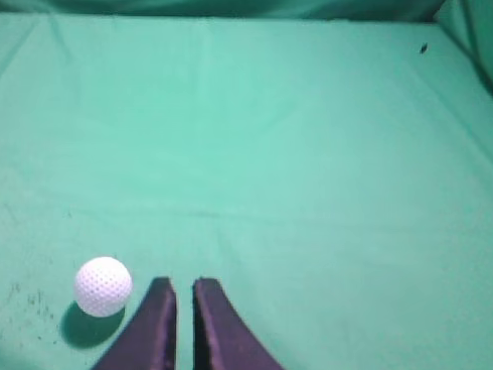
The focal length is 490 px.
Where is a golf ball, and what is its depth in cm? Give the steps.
Pixel: (103, 286)
Edges: (99, 257), (108, 317)
Apparent span = √((108 - 99)² + (317 - 257)²) = 61 px
Actual span ≈ 4.0 cm
Distance from the camera = focal length × actual span / apparent span = 490 × 4.0 / 61 = 32.1 cm
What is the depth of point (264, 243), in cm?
39.2
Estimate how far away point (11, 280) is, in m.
0.37
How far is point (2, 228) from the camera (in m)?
0.41
